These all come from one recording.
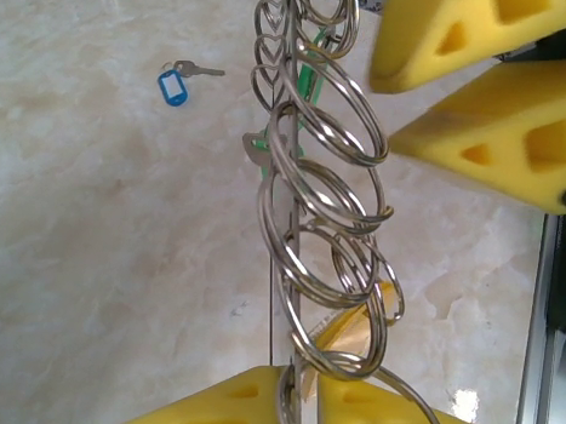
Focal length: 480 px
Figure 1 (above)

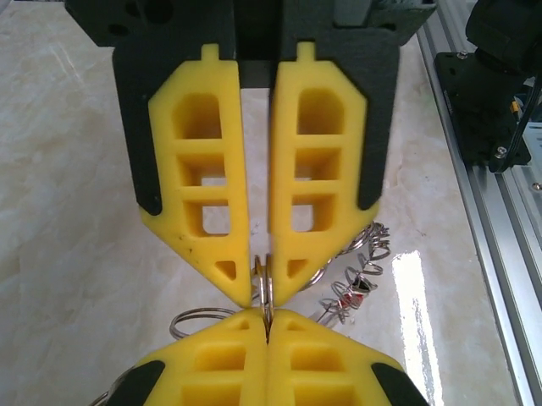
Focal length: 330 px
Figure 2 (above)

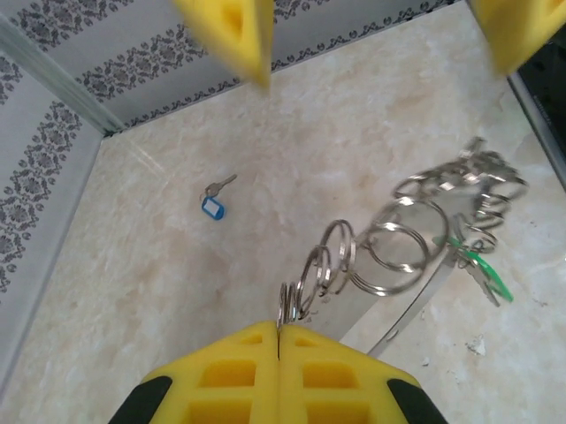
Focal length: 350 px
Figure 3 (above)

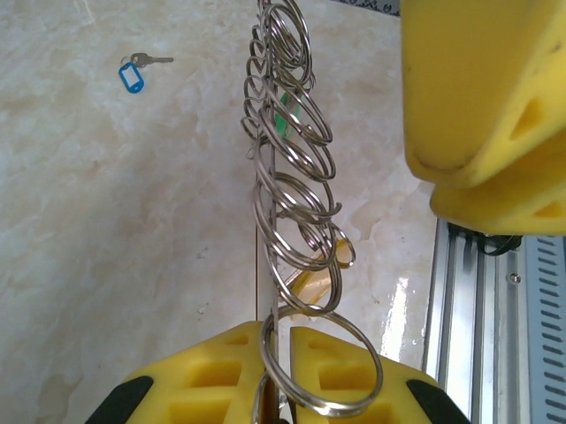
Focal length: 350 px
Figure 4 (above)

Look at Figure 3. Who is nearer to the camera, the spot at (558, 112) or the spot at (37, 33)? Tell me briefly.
Closer: the spot at (558, 112)
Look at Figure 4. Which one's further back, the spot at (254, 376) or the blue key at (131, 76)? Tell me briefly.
Looks like the blue key at (131, 76).
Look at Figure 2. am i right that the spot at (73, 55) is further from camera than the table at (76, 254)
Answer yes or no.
Yes
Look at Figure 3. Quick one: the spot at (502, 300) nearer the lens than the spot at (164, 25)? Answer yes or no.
Yes
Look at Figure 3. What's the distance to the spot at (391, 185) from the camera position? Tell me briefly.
38.5 centimetres.
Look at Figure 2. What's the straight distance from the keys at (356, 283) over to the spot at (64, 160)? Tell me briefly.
35.8 centimetres
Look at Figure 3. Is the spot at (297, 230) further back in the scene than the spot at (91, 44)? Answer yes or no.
No
